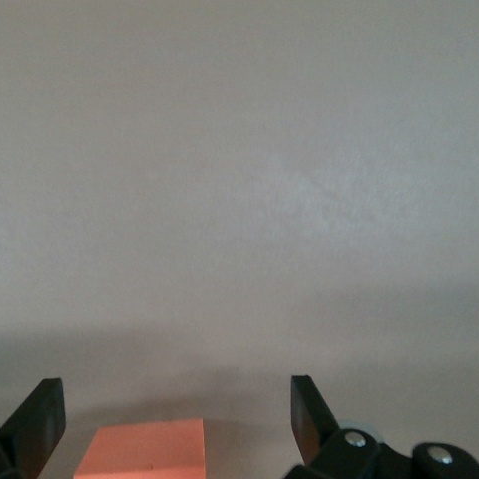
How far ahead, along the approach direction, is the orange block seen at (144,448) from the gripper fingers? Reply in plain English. Close to 2.6cm.
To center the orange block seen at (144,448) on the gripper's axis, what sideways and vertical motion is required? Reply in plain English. The move is 2.0cm left and 4.9cm down.
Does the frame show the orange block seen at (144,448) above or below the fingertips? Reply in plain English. The orange block seen at (144,448) appears below the fingertips in the frame.
